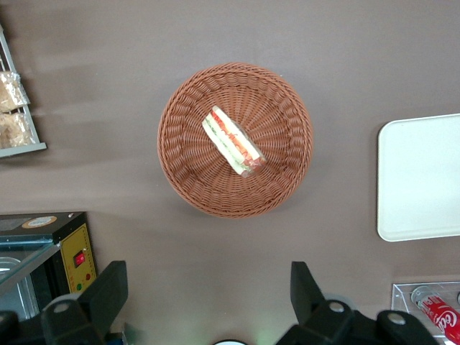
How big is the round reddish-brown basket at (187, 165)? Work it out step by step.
Physical size ≈ 29.2 cm
Opposite edges: (157, 140), (313, 140)
Size in the image = 313 − 157 = 156 px
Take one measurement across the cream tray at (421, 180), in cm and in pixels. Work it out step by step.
Physical size ≈ 26.4 cm
Opposite edges: (418, 118), (418, 238)
Size in the image = 238 − 118 = 120 px
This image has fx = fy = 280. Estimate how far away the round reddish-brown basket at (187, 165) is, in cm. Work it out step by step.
Distance = focal length × physical size / size in the image = 280 × 29.2 / 156 = 52.4 cm
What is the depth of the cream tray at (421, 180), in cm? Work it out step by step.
Distance = focal length × physical size / size in the image = 280 × 26.4 / 120 = 61.6 cm
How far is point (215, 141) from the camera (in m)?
0.504
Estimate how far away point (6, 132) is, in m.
0.550
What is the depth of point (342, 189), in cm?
59.9
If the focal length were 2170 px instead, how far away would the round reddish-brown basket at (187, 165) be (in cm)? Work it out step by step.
Distance = focal length × physical size / size in the image = 2170 × 29.2 / 156 = 406.2 cm
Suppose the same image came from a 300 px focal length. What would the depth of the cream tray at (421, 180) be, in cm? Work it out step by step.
Distance = focal length × physical size / size in the image = 300 × 26.4 / 120 = 66.0 cm
